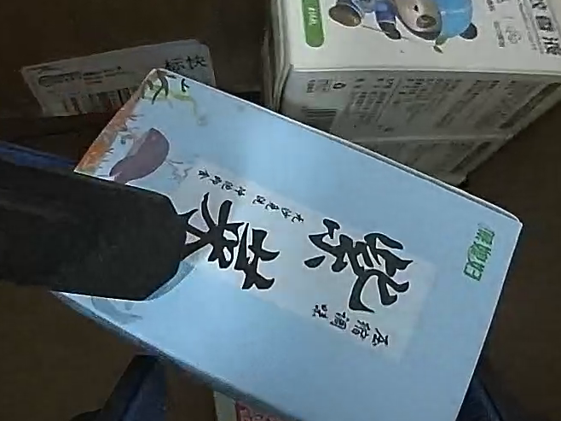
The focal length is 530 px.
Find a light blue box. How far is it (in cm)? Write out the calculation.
Pixel: (332, 295)
Opposite edges: (225, 393), (334, 138)
Size in the image = √((334 - 225)² + (393 - 138)²) = 277 px
True size ≈ 5.9 cm
Depth = focal length · true size / size in the image = 530 · 5.9 / 277 = 11.3 cm
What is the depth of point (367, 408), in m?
0.10
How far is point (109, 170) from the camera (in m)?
0.11
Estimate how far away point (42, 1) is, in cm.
16.7
